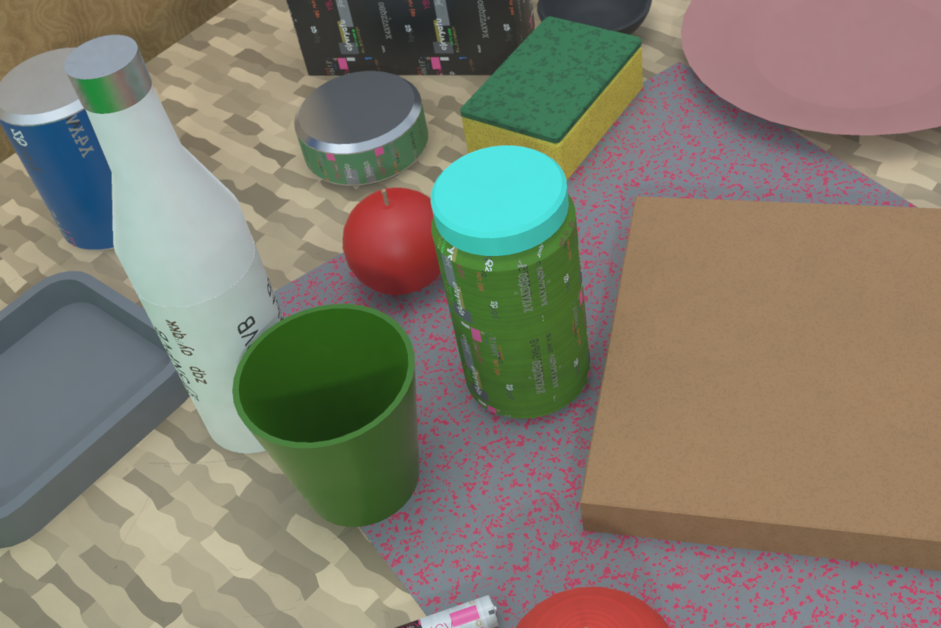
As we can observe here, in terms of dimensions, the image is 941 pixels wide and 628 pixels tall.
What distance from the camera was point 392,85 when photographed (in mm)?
753

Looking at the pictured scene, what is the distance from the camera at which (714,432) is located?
1.774ft

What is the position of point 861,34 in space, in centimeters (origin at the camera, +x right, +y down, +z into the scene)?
(26.4, -18.8, 76.9)

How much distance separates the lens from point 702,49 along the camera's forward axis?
2.496 feet

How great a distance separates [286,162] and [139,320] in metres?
0.17

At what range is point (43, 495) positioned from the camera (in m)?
0.58

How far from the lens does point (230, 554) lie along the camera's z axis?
1.854 ft

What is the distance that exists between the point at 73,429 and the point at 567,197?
31.1cm

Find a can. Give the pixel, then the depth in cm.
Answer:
(362, 128), 72.6 cm

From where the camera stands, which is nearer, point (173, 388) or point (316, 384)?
point (316, 384)

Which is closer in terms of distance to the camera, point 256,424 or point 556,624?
point 556,624

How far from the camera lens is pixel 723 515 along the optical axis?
510 millimetres

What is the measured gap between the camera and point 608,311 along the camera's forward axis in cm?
63.7

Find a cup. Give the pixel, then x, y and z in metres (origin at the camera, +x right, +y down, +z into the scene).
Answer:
(333, 398), at (-0.070, 0.043, 0.583)

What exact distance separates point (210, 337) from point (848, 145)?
16.08 inches

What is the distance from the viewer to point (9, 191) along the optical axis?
79.3cm

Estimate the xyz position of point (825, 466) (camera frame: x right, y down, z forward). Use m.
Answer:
(0.162, 0.070, 0.520)

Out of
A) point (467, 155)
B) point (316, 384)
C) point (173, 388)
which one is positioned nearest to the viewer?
point (467, 155)

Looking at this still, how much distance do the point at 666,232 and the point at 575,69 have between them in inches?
5.88
